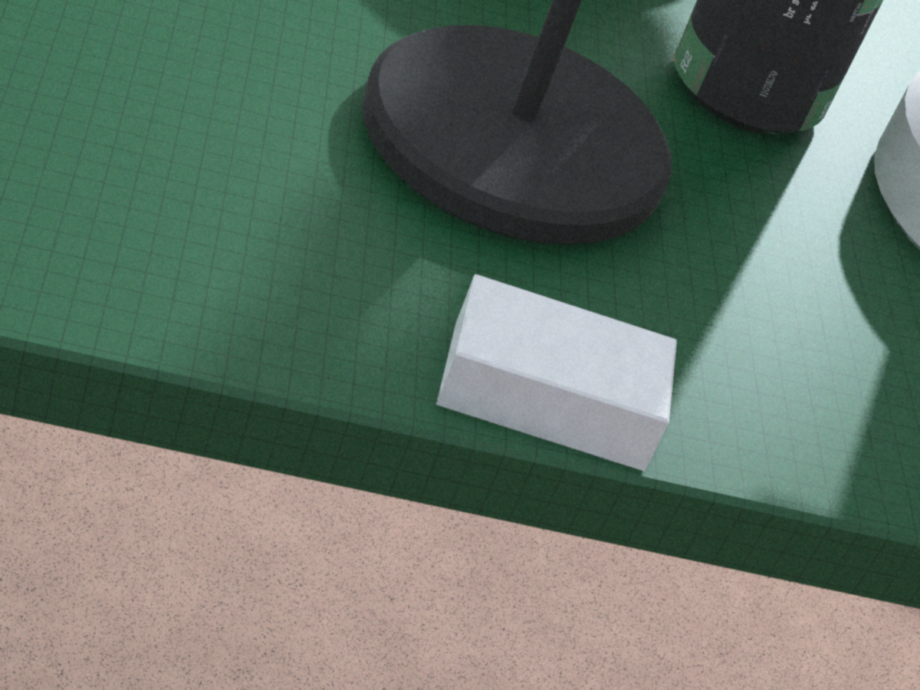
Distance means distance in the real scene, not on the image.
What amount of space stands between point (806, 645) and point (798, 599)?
59 mm

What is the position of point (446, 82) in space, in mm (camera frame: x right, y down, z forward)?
(-5, -90, 643)

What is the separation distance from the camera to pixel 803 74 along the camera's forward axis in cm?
67.9

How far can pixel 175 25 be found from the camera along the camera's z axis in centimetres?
64.7

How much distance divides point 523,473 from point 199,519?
1.24m

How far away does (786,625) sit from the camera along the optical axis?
1.87 metres

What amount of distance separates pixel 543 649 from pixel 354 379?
1.25 meters

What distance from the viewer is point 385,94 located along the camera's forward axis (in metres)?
0.63

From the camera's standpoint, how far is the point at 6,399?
52.8 centimetres

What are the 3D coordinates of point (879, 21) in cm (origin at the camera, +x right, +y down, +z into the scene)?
(17.8, -13.7, 79.6)

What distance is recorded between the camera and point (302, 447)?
21.21 inches

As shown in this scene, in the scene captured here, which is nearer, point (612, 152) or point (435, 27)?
point (612, 152)

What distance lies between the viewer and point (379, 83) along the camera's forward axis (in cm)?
63.1

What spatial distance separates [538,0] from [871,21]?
129 millimetres

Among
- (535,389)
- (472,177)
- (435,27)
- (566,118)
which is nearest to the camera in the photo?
(535,389)

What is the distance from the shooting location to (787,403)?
59.0 centimetres

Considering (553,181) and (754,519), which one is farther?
(553,181)

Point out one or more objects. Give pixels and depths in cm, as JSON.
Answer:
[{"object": "box", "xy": [560, 373], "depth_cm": 53.5}]
